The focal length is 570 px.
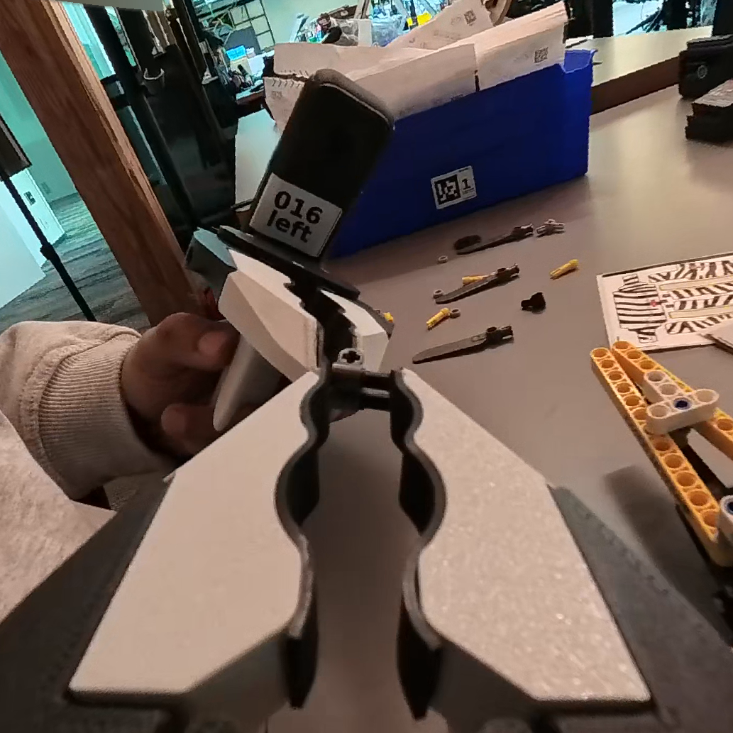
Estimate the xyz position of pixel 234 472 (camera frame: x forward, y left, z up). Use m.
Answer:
(0.095, 0.022, -0.019)

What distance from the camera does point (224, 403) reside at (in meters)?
0.208

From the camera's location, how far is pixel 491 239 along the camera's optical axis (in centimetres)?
49.3

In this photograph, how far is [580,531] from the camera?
0.084 meters

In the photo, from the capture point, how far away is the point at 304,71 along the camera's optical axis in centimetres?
57.3

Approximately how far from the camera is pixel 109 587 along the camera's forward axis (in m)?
0.073

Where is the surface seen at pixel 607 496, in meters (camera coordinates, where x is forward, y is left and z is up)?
(0.225, -0.096, -0.053)

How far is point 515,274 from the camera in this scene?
1.400 ft

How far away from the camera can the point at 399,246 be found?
0.559m

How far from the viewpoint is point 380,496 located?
0.263 meters

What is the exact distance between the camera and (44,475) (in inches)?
9.10

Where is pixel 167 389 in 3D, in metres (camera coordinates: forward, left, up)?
(0.267, 0.094, -0.013)
